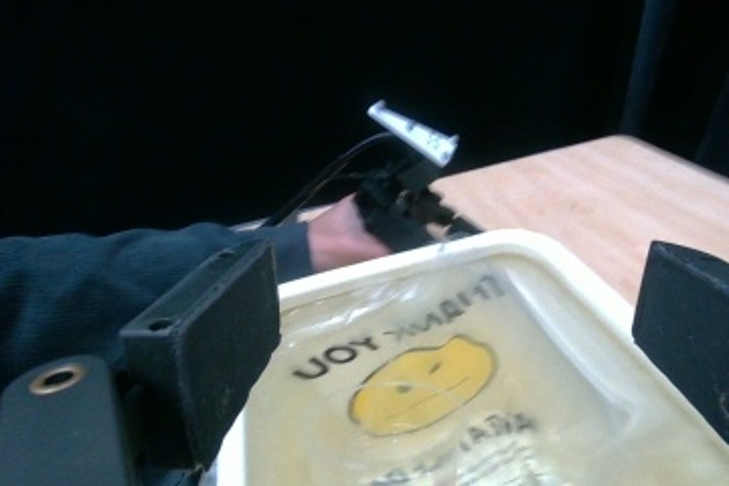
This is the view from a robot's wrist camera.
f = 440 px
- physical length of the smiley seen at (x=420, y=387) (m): 0.089
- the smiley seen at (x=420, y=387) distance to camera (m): 0.262
